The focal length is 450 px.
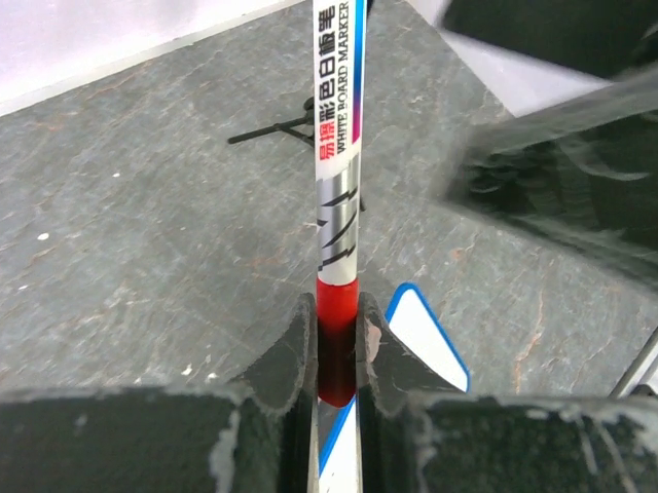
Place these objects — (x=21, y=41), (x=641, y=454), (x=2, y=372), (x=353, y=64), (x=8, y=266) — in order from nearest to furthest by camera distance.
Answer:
1. (x=641, y=454)
2. (x=353, y=64)
3. (x=2, y=372)
4. (x=8, y=266)
5. (x=21, y=41)

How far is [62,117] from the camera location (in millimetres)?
513

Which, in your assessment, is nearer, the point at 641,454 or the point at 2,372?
the point at 641,454

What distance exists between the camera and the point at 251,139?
56.3 centimetres

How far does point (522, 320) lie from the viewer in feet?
1.85

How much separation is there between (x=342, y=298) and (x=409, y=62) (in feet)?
2.13

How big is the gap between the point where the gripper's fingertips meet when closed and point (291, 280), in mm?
364

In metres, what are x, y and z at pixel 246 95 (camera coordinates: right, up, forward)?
(-0.108, 0.198, 0.584)

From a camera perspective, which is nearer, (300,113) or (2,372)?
(2,372)

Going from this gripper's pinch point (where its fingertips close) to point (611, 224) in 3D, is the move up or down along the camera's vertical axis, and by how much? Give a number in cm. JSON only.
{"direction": "up", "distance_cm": 2.3}

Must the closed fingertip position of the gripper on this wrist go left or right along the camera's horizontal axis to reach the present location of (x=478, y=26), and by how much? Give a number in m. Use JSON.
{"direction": "right", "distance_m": 0.040}

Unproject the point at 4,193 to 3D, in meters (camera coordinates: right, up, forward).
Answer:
(-0.336, 0.055, 0.470)

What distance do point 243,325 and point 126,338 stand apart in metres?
0.11

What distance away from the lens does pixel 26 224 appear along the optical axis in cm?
46.3

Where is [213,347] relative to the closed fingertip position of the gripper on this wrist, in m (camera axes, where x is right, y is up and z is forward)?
(-0.123, -0.086, 0.315)

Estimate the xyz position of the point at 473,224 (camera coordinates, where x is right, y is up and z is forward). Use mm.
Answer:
(197, 30, 598)

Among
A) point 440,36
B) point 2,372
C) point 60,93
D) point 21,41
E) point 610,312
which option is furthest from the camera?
point 440,36

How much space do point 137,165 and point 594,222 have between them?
1.696 feet

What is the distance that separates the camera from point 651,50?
0.12 meters

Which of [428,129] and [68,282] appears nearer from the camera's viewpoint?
[68,282]

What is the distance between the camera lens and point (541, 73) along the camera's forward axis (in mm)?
656

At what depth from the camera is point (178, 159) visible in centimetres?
52.9

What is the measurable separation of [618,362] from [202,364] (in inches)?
20.96

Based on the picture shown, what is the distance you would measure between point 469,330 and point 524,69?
0.42m

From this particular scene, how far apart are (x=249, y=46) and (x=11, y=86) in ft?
0.93

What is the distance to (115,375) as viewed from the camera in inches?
17.10

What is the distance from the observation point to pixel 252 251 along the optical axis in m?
0.51
